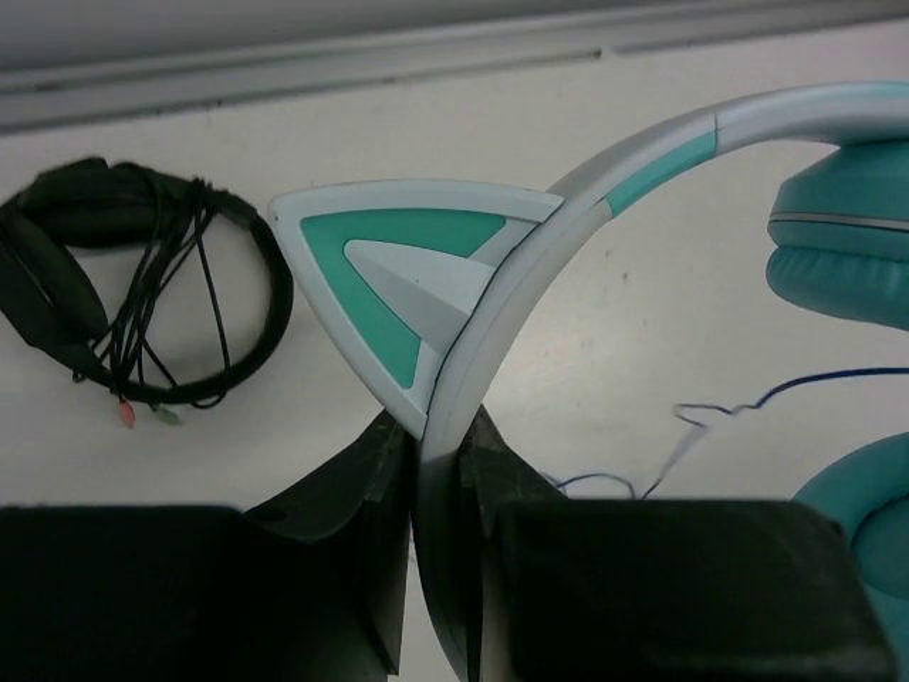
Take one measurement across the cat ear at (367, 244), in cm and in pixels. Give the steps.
True size ≈ 3.9 cm
Edge pixels: (285, 195), (473, 308)
Size in pixels = sqrt((473 - 285)^2 + (308 - 195)^2) = 219 px
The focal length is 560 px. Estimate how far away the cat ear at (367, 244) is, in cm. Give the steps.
Depth = focal length * true size / size in pixels = 560 * 3.9 / 219 = 10.0 cm
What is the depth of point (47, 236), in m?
0.33
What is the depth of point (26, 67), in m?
0.43
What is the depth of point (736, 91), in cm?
55.9
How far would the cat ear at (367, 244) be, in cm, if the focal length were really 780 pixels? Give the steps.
Depth = focal length * true size / size in pixels = 780 * 3.9 / 219 = 13.9 cm
